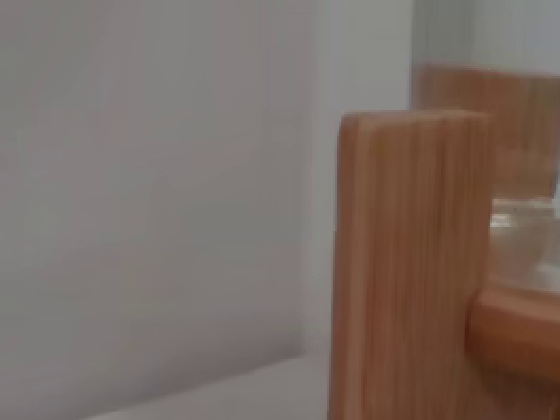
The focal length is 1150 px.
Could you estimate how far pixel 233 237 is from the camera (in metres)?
0.477

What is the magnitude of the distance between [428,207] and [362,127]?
23mm

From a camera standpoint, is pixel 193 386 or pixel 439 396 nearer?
pixel 439 396

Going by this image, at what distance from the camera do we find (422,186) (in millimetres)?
239

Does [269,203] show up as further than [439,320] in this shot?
Yes

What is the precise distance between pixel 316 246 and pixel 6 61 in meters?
0.171

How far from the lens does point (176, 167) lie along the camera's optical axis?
0.451 meters

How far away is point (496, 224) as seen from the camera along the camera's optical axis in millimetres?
262

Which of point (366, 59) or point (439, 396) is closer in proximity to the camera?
point (439, 396)

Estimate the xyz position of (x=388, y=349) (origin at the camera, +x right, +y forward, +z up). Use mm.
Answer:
(23, 243, -30)

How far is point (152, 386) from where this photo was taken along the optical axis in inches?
18.36

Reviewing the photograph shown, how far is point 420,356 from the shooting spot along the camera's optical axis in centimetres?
24.8

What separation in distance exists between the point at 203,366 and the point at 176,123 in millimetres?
104

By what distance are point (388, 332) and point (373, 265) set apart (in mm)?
15

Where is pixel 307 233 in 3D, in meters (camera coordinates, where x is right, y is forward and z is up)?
(0.012, 0.504, -0.010)

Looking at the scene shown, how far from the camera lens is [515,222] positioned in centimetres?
26.0

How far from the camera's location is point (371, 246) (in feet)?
0.774

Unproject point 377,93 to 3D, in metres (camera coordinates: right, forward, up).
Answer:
(0.044, 0.513, 0.052)

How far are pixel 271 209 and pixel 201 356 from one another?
0.068 meters

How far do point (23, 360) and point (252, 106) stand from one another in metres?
0.134

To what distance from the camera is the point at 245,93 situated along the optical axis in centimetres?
46.5
